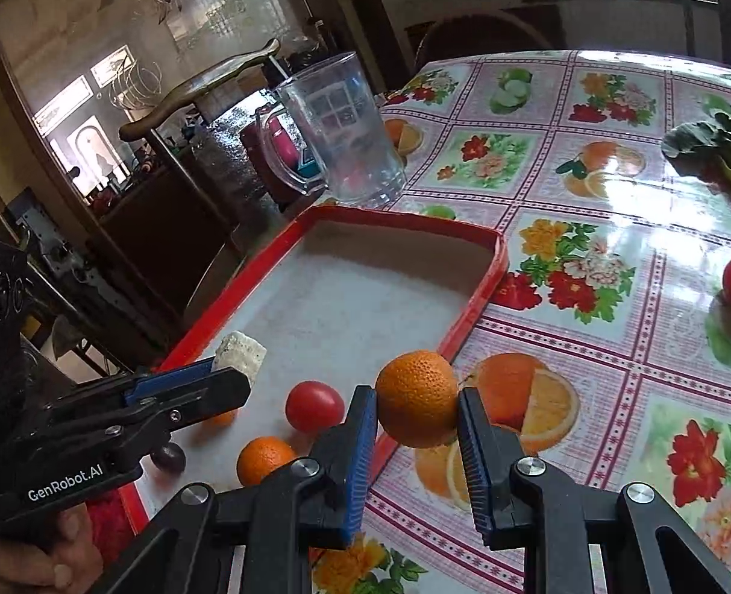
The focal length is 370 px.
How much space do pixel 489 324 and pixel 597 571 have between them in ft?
0.506

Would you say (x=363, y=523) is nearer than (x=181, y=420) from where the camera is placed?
No

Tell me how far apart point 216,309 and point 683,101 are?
20.26 inches

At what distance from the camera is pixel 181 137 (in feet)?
3.759

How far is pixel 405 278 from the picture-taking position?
0.269 m

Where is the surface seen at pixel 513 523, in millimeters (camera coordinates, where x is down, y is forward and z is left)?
(47, 62, -29)

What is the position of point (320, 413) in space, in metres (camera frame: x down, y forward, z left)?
(0.063, 0.196, 0.026)

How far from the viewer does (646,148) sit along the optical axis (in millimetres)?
250

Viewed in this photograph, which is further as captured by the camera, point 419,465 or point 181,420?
point 419,465

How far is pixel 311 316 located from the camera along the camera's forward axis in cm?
28.6

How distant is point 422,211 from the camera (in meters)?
0.329

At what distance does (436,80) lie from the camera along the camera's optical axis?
0.429 metres

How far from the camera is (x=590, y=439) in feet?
0.472

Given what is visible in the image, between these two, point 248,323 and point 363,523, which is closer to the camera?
point 363,523

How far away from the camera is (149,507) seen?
0.712 feet

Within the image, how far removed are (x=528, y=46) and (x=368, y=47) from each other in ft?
2.472

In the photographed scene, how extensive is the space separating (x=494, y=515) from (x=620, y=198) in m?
0.273

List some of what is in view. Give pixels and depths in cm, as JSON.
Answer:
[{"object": "dark plum", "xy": [168, 458], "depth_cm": 22.3}]
